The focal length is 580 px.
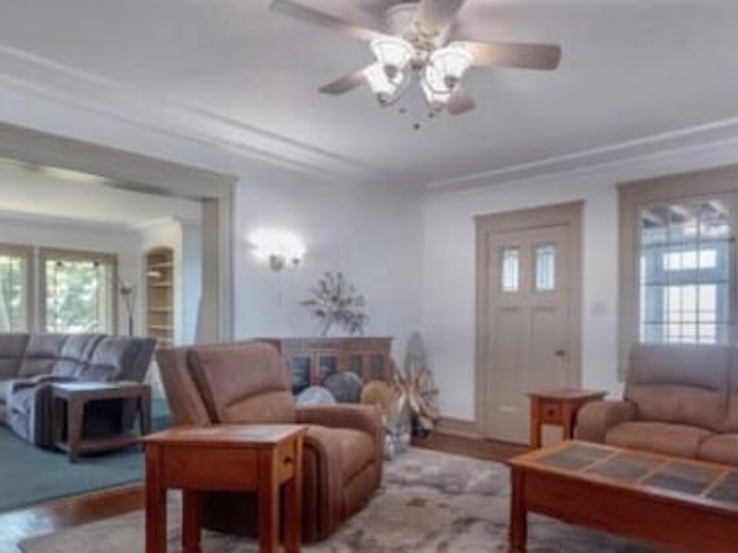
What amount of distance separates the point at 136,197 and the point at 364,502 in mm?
5188

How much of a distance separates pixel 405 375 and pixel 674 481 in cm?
392

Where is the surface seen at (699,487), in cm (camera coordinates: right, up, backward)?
(137, -87, -212)

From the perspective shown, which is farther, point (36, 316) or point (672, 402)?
point (36, 316)

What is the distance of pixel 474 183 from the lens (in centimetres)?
585

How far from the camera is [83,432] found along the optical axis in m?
5.29

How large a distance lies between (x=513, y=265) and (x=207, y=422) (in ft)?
11.5

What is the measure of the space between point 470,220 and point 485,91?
7.96 ft

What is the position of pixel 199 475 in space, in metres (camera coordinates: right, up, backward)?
(-0.70, -0.85, -2.52)

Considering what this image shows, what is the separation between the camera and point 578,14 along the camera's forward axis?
2694mm

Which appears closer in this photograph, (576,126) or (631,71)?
(631,71)

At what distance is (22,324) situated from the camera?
883cm

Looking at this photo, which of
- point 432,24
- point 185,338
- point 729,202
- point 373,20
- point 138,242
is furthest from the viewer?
point 138,242

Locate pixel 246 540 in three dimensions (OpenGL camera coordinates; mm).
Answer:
(-611, -1364, -2987)

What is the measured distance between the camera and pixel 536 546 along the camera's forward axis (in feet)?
8.75

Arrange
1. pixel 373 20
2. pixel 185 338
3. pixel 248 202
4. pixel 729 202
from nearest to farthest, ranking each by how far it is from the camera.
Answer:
1. pixel 373 20
2. pixel 729 202
3. pixel 248 202
4. pixel 185 338

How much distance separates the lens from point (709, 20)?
2631 millimetres

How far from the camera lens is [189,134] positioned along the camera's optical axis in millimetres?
4585

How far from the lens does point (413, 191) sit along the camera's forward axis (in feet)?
20.8

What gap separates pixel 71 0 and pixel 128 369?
11.4 ft

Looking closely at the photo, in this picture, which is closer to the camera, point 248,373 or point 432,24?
point 432,24

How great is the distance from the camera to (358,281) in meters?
5.80

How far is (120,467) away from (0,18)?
303 centimetres
